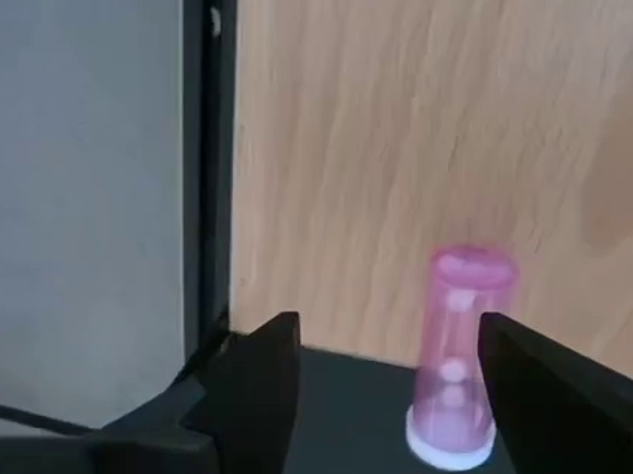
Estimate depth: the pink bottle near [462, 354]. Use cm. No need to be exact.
14 cm

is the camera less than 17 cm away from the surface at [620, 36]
yes

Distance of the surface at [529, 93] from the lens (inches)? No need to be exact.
4 in

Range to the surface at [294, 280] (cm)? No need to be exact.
14 cm

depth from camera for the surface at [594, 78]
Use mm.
104 mm

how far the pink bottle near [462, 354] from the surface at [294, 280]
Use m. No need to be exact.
0.05 m

